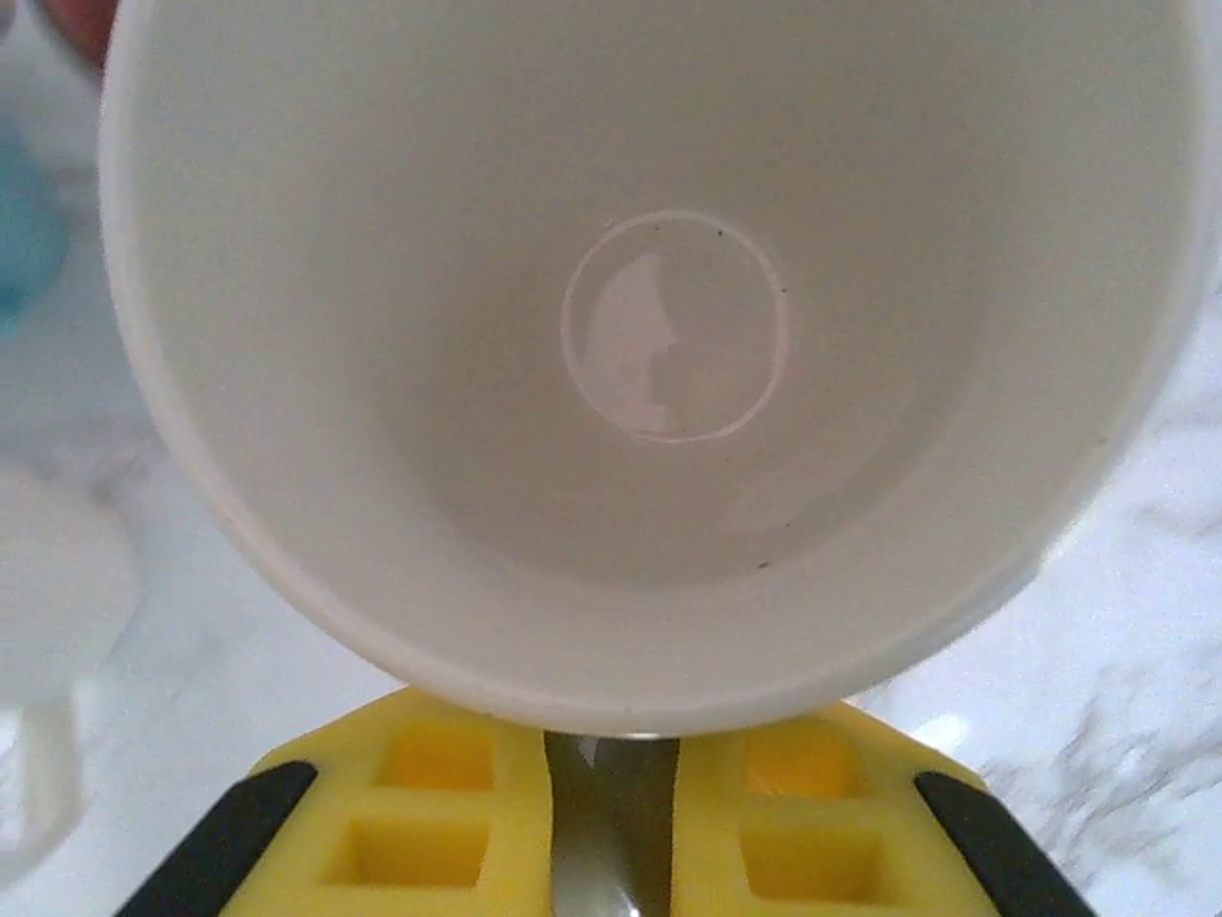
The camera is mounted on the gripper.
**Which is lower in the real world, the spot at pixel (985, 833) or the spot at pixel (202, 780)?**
the spot at pixel (202, 780)

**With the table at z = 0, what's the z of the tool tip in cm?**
19.3 centimetres

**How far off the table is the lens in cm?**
29.1 centimetres

